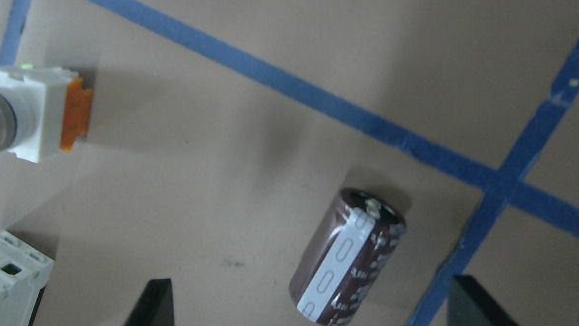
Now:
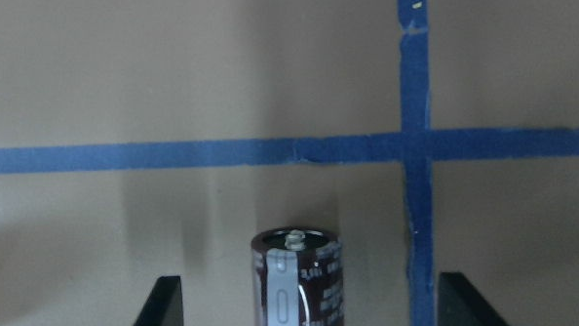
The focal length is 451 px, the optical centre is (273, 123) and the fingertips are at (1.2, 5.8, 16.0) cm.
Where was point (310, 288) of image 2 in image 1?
[371, 248]
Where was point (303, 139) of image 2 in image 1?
[417, 136]
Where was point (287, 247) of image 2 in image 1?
[367, 211]
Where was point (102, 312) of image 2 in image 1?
[194, 178]
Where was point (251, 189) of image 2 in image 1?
[354, 149]
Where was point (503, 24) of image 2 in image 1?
out of view
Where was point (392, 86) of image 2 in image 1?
[512, 133]
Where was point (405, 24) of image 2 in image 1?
[554, 92]
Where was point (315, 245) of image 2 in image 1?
[389, 221]
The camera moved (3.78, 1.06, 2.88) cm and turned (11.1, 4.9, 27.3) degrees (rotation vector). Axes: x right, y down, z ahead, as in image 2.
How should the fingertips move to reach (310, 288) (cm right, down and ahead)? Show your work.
Match in image 1: (371, 248)
Lens distortion: small
Without the rotation = (371, 248) rotated by (-11.1, -4.9, -27.3) degrees = (407, 287)
Shift in x = 407 - 310 = 97 px
Pixels from centre = 407 - 273 = 134 px
Depth = (focal length * move right - pixels from centre * move ahead) / shift = (451 * 3.78 - 134 * 2.88) / 97 = (1704.78 - 385.92) / 97 = 1318.86 / 97 = 13.6 cm
Right of the camera = (x - centre x) * depth / focal length = (310 - 273) * 13.6 / 451 = 1.1 cm
Down from the camera = (y - centre y) * depth / focal length = (288 - 123) * 13.6 / 451 = 5.0 cm
From the fingertips = (right, down, depth) - fingertips = (1.1, 5.0, 13.6) - (1.2, 5.8, 16.0) = (-0.1, -0.8, -2.4) cm
Between the fingers? maybe
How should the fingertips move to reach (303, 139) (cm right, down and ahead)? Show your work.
Match in image 1: (417, 136)
Lens distortion: small
Without the rotation = (417, 136) rotated by (-11.1, -4.9, -27.3) degrees = (388, 162)
Shift in x = 388 - 303 = 85 px
Pixels from centre = 388 - 273 = 115 px
Depth = (focal length * move right - pixels from centre * move ahead) / shift = (451 * 3.78 - 115 * 2.88) / 85 = (1704.78 - 331.2) / 85 = 1373.58 / 85 = 16.2 cm
Right of the camera = (x - centre x) * depth / focal length = (303 - 273) * 16.2 / 451 = 1.1 cm
Down from the camera = (y - centre y) * depth / focal length = (139 - 123) * 16.2 / 451 = 0.6 cm
From the fingertips = (right, down, depth) - fingertips = (1.1, 0.6, 16.2) - (1.2, 5.8, 16.0) = (-0.1, -5.2, 0.2) cm
Between the fingers? no
